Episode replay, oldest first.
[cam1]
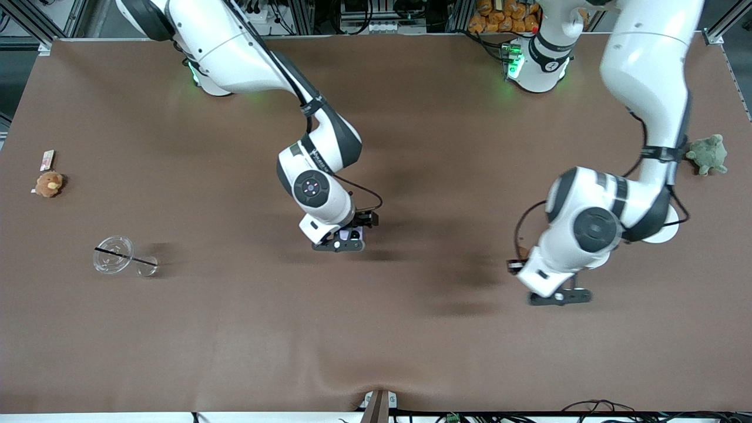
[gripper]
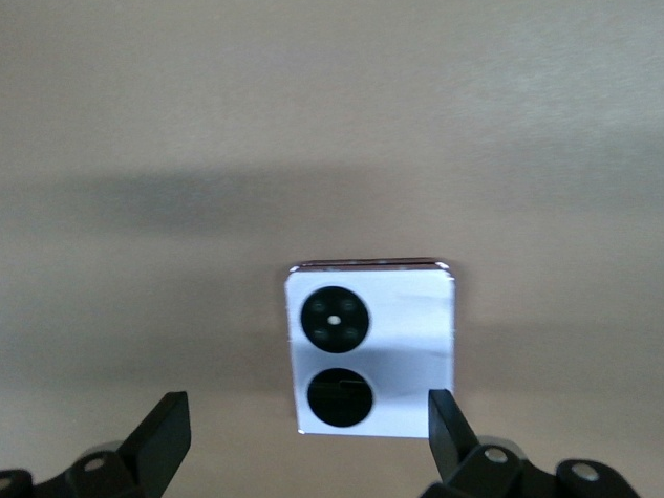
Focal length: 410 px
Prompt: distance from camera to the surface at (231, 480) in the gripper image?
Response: 23.2 cm

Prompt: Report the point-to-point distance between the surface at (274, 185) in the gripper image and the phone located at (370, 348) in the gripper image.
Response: 8.7 cm

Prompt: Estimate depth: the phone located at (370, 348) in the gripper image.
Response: 18.4 cm

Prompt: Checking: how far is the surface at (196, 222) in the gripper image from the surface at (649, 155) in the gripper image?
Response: 20.0 cm

